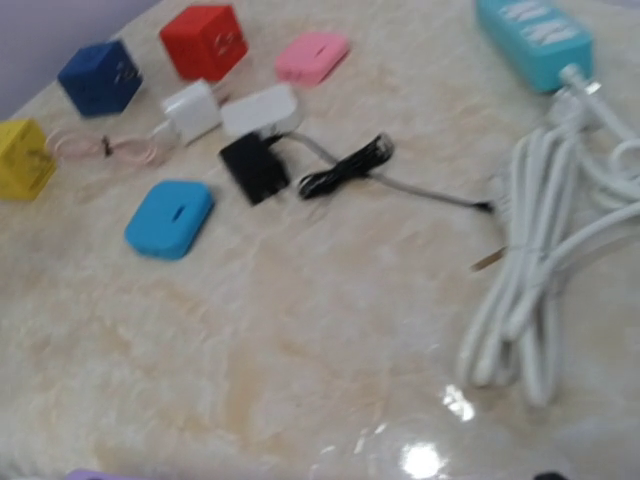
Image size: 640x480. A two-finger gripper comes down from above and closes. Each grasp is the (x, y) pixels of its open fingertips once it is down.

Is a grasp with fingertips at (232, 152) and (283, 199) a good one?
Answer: Yes

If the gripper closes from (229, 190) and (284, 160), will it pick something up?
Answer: Yes

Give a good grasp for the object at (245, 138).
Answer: [[224, 193], [286, 155]]

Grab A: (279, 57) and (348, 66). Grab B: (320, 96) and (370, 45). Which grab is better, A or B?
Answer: A

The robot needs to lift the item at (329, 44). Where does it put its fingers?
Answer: [[272, 68], [342, 70]]

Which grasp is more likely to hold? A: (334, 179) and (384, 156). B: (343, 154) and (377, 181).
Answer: B

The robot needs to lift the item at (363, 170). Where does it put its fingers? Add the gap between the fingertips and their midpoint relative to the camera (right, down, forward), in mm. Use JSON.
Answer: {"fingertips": [[330, 155], [369, 195]], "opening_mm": 56, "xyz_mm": [25, -48, 371]}

